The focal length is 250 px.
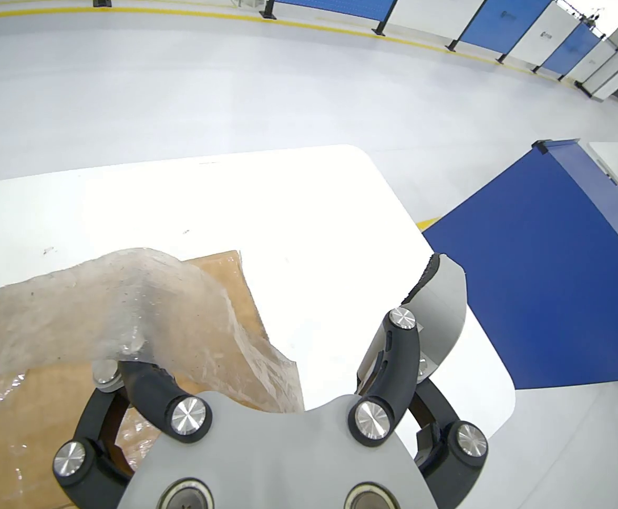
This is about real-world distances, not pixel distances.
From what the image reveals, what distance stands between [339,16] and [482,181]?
2344mm

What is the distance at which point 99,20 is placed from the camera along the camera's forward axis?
150.5 centimetres

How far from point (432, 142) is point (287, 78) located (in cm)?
127.8

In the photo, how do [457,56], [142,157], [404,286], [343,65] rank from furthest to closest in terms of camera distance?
1. [457,56]
2. [343,65]
3. [142,157]
4. [404,286]

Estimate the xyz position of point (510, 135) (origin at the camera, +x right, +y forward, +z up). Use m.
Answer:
(2.187, 2.730, 1.290)

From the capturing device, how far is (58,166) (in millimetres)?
1003

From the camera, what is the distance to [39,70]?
1.173 metres

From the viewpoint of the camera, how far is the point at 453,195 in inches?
73.23

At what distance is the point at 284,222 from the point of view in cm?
42.7

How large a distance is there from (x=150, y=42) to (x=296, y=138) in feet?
4.084

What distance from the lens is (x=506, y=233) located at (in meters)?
0.762

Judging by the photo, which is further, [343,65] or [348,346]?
[343,65]

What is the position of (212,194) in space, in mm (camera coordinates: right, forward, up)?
(-166, 402, 96)

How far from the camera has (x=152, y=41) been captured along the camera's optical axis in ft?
5.133

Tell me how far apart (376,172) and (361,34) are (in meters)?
3.210

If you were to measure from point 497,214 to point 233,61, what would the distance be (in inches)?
77.82

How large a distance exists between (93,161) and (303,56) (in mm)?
1881

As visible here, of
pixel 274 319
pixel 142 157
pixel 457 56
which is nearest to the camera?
pixel 274 319

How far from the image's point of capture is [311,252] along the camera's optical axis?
0.419 m

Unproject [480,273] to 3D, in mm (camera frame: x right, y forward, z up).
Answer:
(557, 853, -67)

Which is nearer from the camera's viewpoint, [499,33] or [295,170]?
[295,170]

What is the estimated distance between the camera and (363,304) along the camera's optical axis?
41.1 cm

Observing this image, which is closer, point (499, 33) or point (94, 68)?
point (94, 68)
